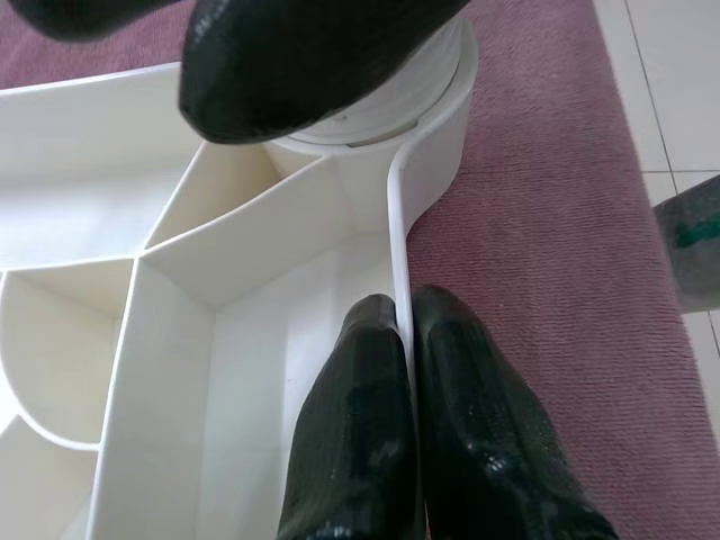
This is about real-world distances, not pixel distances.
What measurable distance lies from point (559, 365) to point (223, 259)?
10.1 cm

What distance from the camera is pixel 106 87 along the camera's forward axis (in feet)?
0.54

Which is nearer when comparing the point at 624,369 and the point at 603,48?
the point at 624,369

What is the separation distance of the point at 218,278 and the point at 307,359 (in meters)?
0.04

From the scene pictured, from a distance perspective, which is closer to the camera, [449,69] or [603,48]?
[449,69]

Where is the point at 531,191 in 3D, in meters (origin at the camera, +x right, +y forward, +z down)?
(0.056, 0.152, -0.026)

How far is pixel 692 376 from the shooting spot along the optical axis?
121 mm

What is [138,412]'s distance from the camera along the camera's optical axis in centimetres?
11.7

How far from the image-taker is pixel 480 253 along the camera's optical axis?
5.76 inches

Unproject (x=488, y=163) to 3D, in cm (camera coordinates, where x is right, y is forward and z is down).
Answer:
(4.4, 15.9, -3.7)

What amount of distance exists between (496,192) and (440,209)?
2.0 centimetres

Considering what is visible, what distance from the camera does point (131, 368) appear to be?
11.8 cm

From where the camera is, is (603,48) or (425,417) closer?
(425,417)

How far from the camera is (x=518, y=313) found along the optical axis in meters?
0.14

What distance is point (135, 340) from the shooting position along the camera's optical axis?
0.400 feet

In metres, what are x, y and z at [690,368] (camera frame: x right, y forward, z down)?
(0.087, 0.122, 0.026)

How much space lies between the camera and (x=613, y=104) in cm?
16.2

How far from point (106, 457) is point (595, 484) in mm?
118

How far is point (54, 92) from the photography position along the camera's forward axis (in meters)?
0.17

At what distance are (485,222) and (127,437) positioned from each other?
0.12 meters

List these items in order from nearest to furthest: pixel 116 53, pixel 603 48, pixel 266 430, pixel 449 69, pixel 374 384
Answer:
pixel 374 384, pixel 449 69, pixel 266 430, pixel 603 48, pixel 116 53

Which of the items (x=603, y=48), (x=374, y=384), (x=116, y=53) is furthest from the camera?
(x=116, y=53)
